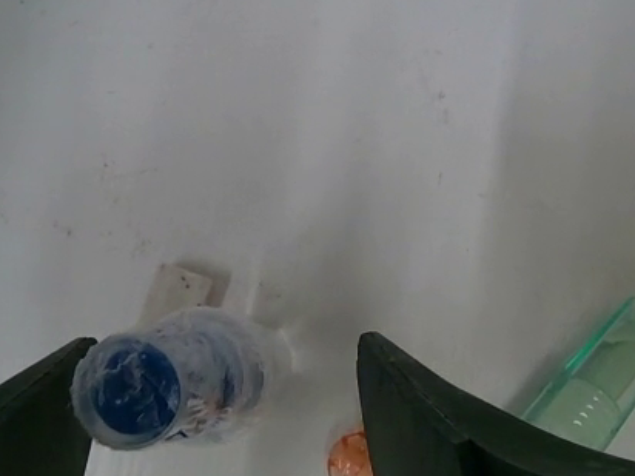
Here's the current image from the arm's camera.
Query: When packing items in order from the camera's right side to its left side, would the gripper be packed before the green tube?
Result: No
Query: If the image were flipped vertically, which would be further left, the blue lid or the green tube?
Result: The blue lid
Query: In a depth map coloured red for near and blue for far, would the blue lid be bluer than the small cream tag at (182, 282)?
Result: No
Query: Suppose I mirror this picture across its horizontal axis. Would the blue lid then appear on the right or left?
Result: Left
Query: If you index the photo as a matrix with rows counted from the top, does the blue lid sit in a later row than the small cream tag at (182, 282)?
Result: Yes
